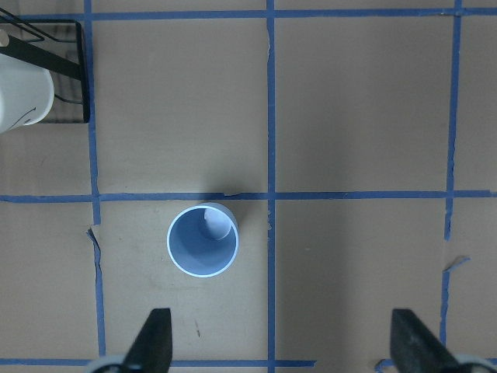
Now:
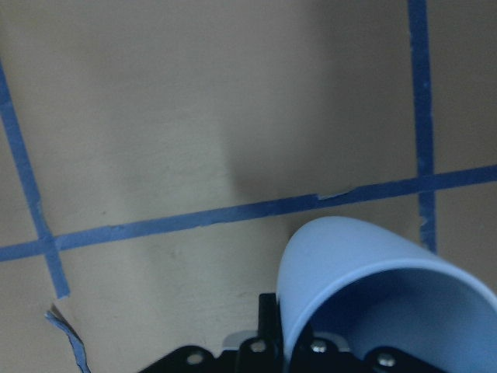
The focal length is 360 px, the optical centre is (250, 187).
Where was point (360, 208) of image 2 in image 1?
[242, 202]
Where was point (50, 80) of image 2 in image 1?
[115, 124]
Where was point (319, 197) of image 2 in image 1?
[225, 194]
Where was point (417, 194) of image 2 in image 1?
[267, 200]
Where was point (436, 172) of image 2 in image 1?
[275, 191]
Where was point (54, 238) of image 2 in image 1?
[99, 195]
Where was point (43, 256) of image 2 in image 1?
[91, 202]
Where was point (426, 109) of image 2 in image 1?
[273, 163]
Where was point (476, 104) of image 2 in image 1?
[293, 165]
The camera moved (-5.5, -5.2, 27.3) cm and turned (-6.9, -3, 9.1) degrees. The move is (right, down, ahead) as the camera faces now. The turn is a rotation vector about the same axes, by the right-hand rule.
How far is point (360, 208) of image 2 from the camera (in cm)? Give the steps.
Match in image 1: (242, 202)
Lens distortion: small
Without the rotation = (242, 202) rotated by (6.9, 3, -9.1) degrees = (260, 158)
Shift in x = 260 - 360 = -100 px
Pixels from centre = 260 - 250 = 10 px
Depth = (focal length · move right - pixels from centre · move ahead) / shift = (360 · (-5.5) - 10 · 27.3) / (-100) = (-1980 - 273) / (-100) = -2253 / (-100) = 22.5 cm
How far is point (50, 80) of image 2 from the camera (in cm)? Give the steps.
Match in image 1: (115, 124)
Lens distortion: small
Without the rotation = (115, 124) rotated by (6.9, 3, -9.1) degrees = (121, 101)
Shift in x = 121 - 50 = 71 px
Pixels from centre = 121 - 250 = -129 px
Depth = (focal length · move right - pixels from centre · move ahead) / shift = (360 · (-5.5) - (-129) · 27.3) / 71 = (-1980 - (-3521.7)) / 71 = 1541.7 / 71 = 21.7 cm
